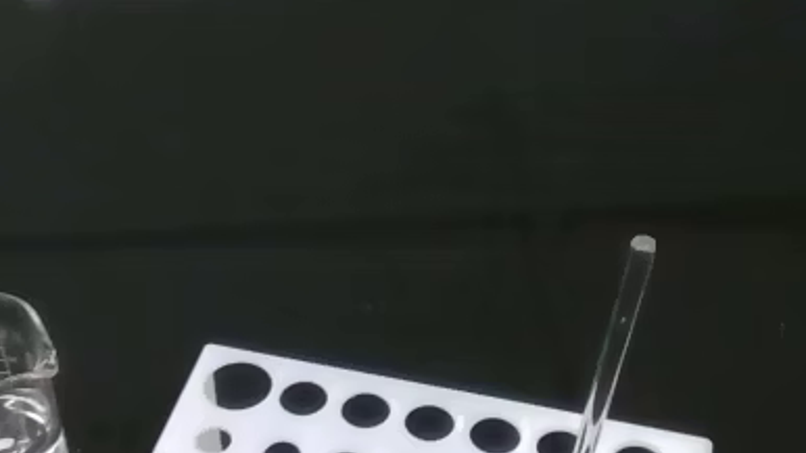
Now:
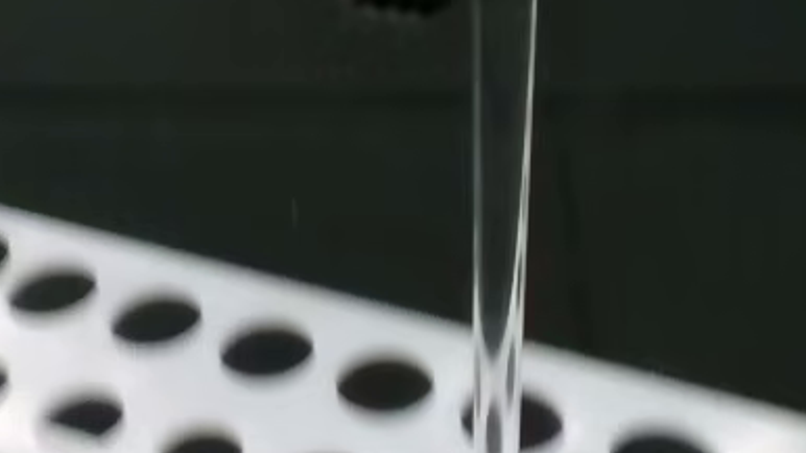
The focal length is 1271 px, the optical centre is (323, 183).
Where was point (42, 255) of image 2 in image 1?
[289, 378]
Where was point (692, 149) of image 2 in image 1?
[612, 247]
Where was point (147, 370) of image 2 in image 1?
[369, 439]
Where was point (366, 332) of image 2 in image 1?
[478, 408]
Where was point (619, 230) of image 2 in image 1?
[575, 308]
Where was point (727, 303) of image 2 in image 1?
[646, 352]
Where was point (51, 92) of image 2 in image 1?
[183, 233]
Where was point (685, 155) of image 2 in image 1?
[609, 252]
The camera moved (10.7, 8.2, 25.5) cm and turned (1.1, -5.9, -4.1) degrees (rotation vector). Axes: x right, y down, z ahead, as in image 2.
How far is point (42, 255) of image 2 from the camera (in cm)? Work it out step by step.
Match in image 1: (289, 378)
Lens distortion: small
Without the rotation = (289, 378) rotated by (-1.1, 5.9, 4.1) degrees = (405, 405)
Disparity in x = 405 - 42 = 363 px
Pixels from centre = 405 - 323 = 82 px
Depth = (focal length * move right - pixels from centre * move ahead) / disparity = (1271 * 10.7 - 82 * 25.5) / 363 = (13599.7 - 2091) / 363 = 11508.7 / 363 = 31.7 cm
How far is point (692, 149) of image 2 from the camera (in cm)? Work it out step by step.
Match in image 1: (612, 247)
Lens distortion: small
Without the rotation = (612, 247) rotated by (-1.1, 5.9, 4.1) degrees = (747, 300)
Disparity in y = 300 - 149 = 151 px
Pixels from centre = 300 - 183 = 117 px
Depth = (focal length * move down - pixels from centre * move ahead) / disparity = (1271 * 8.2 - 117 * 25.5) / 151 = (10422.2 - 2983.5) / 151 = 7438.7 / 151 = 49.3 cm
